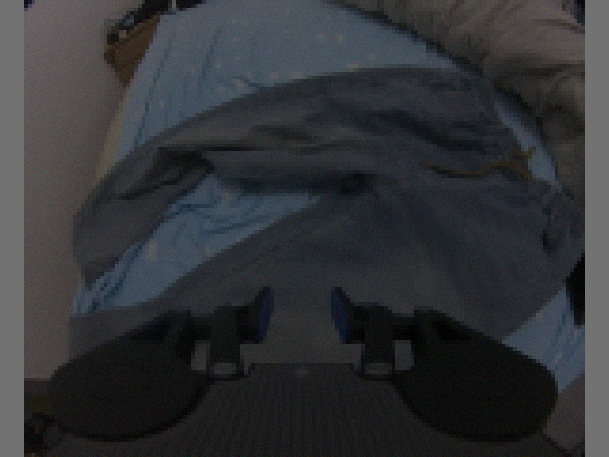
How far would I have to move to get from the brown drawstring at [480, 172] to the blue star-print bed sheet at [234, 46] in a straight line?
That's roughly 0.62m.

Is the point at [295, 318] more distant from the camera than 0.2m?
yes

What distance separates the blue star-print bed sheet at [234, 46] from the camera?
Its depth is about 0.53m.

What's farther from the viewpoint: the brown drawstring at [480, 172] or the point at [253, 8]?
It's the point at [253, 8].

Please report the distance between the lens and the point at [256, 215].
It's roughly 0.34m from the lens.

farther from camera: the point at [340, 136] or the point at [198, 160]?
The point at [198, 160] is further away.

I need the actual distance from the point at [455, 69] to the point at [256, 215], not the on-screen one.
0.46m

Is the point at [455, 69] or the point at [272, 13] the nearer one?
The point at [455, 69] sits closer.

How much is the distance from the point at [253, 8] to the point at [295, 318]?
Roughly 0.91m.

